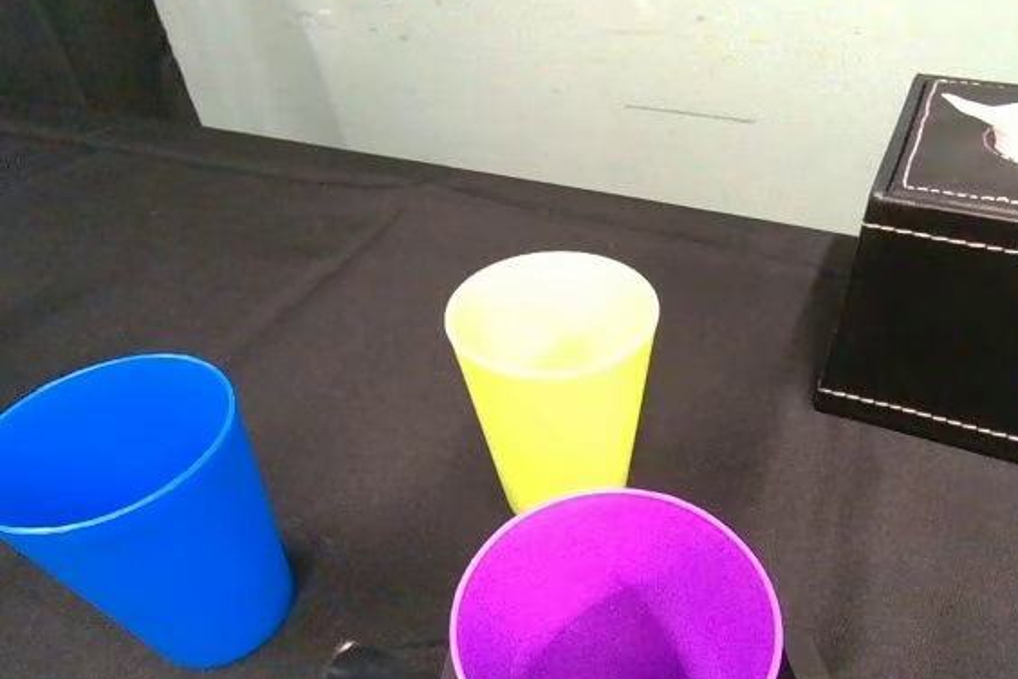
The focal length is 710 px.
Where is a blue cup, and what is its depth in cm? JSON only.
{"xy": [136, 506], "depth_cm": 16.0}
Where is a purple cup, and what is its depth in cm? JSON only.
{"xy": [612, 629], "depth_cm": 18.1}
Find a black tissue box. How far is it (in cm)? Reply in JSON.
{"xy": [1011, 288], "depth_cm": 22.8}
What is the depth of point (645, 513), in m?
0.16
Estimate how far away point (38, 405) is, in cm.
19.0
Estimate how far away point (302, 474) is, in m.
0.28
